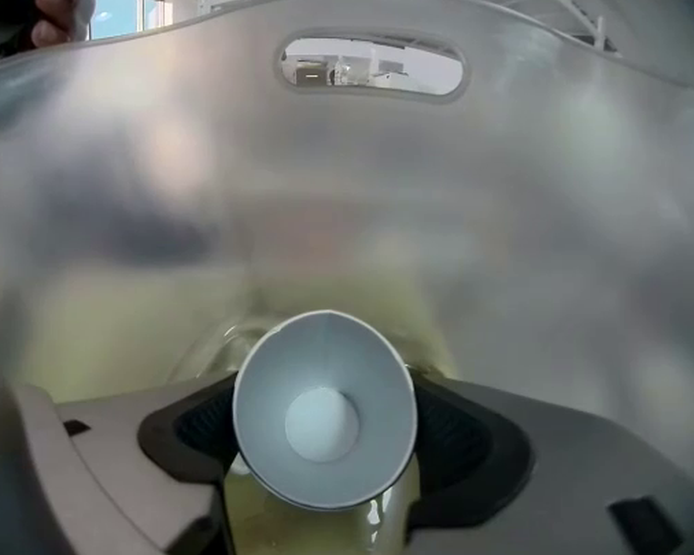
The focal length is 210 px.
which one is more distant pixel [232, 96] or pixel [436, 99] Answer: pixel [436, 99]
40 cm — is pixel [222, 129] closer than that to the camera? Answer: no
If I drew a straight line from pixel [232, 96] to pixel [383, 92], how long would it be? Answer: 60.9 cm
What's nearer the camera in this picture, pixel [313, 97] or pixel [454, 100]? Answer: pixel [313, 97]
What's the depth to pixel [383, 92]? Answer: 66.8 cm
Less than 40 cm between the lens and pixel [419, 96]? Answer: no
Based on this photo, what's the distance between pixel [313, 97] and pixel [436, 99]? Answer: 56.0 cm
